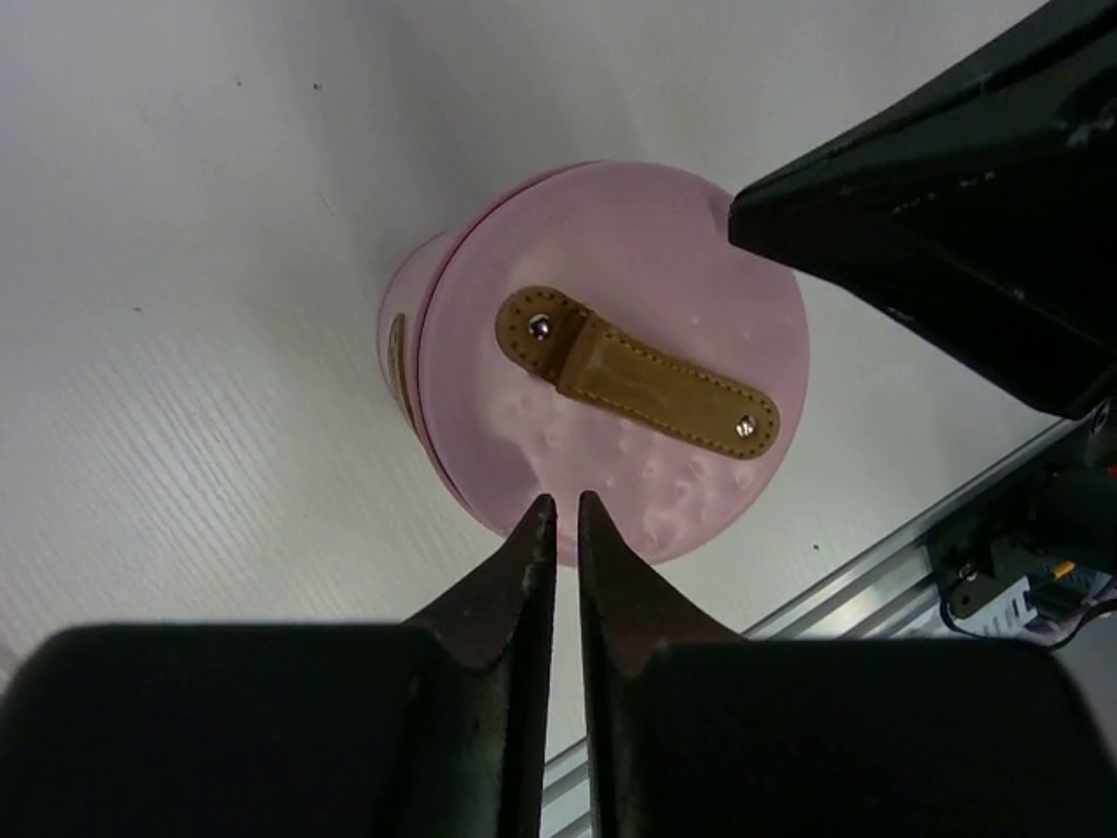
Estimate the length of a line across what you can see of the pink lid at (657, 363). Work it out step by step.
True size ≈ 10.3 cm
Endpoints: (418, 363), (807, 363)
Size in pixels = 807 − 418 = 389 px
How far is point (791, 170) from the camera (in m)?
0.146
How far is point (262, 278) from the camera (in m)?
0.283
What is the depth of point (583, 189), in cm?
15.9
